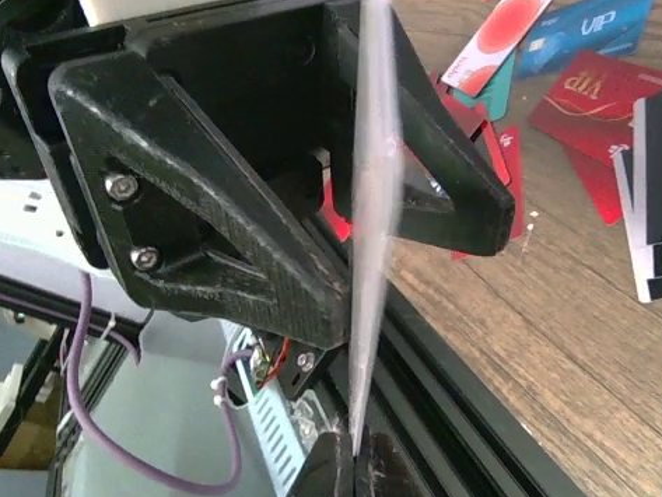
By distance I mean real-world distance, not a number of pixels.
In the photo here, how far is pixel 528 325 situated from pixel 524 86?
0.559 ft

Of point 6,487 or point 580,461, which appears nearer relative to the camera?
point 580,461

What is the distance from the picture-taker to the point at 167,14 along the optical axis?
5.75 inches

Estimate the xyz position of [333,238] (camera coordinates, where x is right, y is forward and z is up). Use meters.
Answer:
(0.003, 0.474, 0.008)

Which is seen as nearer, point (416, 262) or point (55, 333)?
point (416, 262)

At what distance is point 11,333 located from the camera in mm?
1360

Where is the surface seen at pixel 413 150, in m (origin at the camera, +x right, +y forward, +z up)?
(0.020, 0.134, 0.024)

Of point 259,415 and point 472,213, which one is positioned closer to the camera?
point 472,213

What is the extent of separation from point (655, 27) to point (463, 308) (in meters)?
0.190

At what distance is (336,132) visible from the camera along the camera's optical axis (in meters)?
0.167

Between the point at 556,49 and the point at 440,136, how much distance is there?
0.278m

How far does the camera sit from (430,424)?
309mm

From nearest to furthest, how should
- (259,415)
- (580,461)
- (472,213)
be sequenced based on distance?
(472,213)
(580,461)
(259,415)

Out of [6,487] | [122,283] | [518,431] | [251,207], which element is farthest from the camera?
[6,487]

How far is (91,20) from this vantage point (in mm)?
144

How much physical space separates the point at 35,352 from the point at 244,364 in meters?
0.982

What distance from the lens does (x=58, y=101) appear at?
0.117m

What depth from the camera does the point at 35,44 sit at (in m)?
0.131

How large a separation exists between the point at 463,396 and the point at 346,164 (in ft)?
0.603

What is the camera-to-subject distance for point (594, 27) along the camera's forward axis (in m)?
0.336

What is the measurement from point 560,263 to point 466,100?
17.1cm

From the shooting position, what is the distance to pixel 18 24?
7.32 inches

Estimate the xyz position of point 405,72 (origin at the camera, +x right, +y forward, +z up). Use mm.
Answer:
(18, 136, 43)
